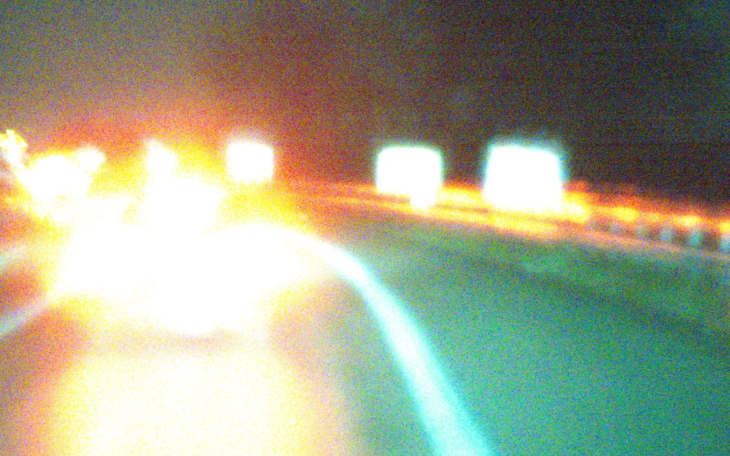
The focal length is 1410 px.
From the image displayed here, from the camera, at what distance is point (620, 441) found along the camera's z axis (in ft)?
28.0

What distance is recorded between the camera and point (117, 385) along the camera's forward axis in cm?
1075

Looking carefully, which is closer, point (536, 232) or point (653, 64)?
point (536, 232)

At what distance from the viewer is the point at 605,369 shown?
1173 centimetres

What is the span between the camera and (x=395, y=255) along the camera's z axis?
40.6 metres

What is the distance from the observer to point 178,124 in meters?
61.9

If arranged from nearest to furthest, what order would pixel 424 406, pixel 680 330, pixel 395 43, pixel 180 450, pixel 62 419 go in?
1. pixel 180 450
2. pixel 62 419
3. pixel 424 406
4. pixel 680 330
5. pixel 395 43

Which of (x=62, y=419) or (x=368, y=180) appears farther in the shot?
(x=368, y=180)

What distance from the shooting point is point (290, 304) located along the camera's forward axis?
502 inches

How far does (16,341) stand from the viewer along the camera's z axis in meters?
13.5

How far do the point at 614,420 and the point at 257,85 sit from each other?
47.0 meters

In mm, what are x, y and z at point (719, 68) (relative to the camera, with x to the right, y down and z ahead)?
(9608, -4311, 38203)

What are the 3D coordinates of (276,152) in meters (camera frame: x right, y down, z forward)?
(-3.49, -2.96, 55.67)

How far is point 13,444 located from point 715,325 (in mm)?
8806

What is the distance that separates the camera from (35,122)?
7440cm

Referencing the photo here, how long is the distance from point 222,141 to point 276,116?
7.65ft

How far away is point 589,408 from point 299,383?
94.2 inches

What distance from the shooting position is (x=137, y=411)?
9456 millimetres

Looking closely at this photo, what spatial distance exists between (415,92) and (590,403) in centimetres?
3102

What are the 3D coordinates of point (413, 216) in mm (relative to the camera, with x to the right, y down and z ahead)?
(1409, -323, 40600)

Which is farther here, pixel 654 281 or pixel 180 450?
pixel 654 281

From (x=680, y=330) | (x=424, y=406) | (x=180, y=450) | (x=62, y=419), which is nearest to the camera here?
(x=180, y=450)

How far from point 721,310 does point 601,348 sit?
9.43ft
